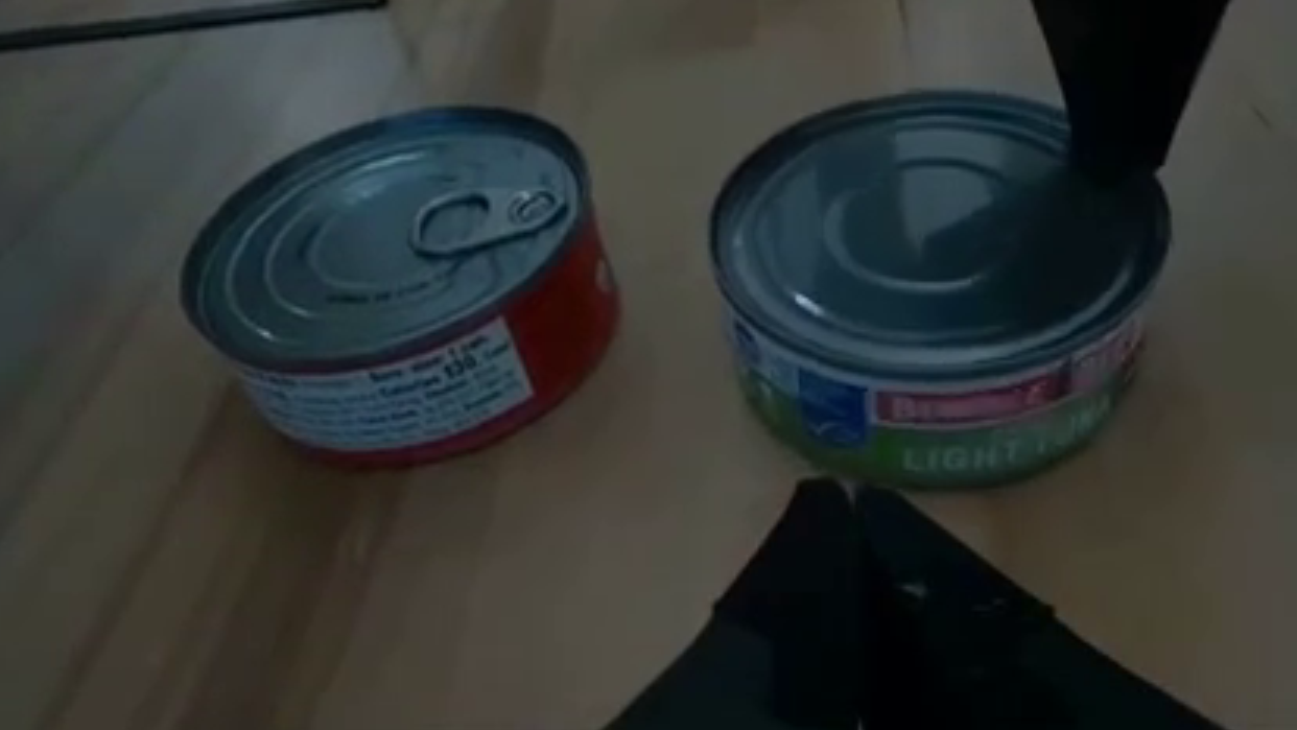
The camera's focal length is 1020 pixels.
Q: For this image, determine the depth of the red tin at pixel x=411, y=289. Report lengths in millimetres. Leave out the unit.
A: 199
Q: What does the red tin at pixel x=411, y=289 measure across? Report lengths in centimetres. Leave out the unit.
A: 7.7
